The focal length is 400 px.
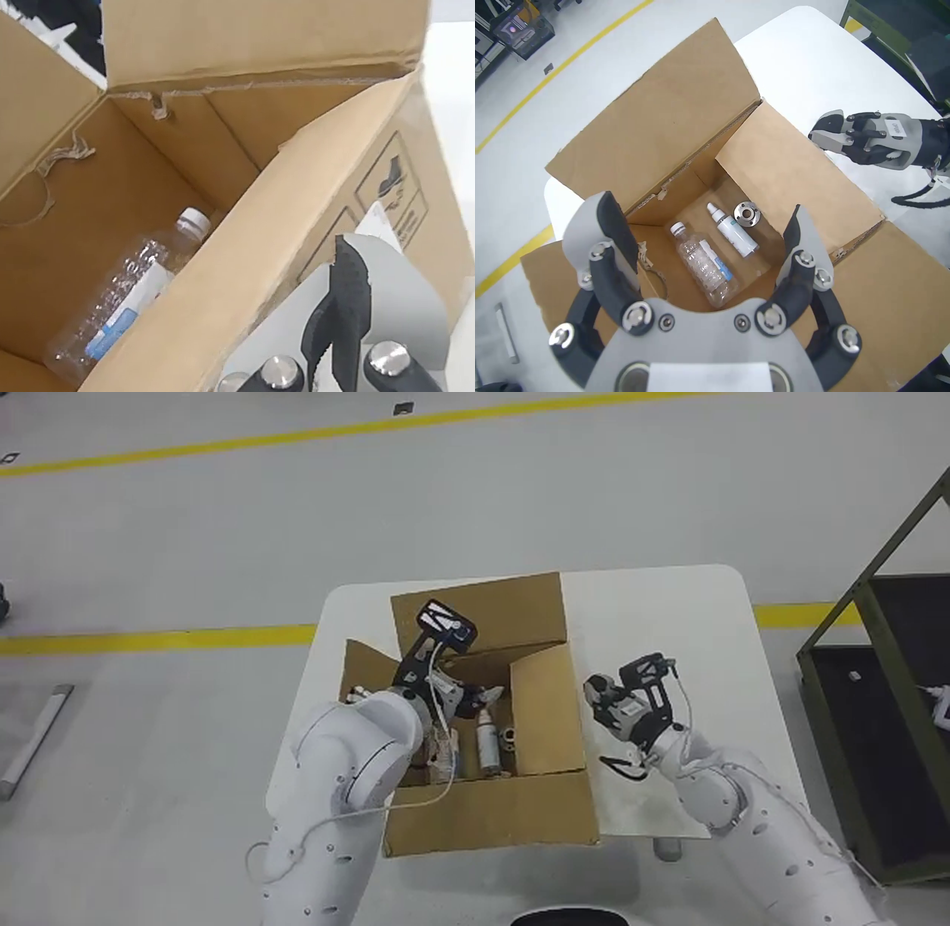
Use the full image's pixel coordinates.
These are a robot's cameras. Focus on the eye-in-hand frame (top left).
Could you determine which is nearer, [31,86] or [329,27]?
[329,27]

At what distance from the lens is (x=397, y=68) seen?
15.9 centimetres

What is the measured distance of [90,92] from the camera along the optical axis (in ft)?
1.294

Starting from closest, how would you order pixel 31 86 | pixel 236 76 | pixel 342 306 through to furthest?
1. pixel 342 306
2. pixel 236 76
3. pixel 31 86

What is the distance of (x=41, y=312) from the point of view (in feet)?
1.249

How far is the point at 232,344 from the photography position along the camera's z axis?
116 mm

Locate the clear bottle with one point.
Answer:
[114, 309]

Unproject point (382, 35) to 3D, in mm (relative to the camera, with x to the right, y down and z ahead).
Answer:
(57, -66, 163)

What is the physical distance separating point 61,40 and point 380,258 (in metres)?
2.171

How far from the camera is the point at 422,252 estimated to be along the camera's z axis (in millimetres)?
176

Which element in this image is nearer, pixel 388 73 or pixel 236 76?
pixel 388 73

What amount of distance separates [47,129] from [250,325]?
1.039 feet

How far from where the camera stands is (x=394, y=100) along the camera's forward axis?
0.149 metres

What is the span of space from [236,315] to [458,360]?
0.161 m

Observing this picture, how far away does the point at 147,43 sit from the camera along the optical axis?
1.067 feet

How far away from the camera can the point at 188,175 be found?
415 mm

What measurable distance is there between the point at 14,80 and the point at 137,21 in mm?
114

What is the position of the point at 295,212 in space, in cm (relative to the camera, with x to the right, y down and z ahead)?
(2.0, 0.6, 14.7)
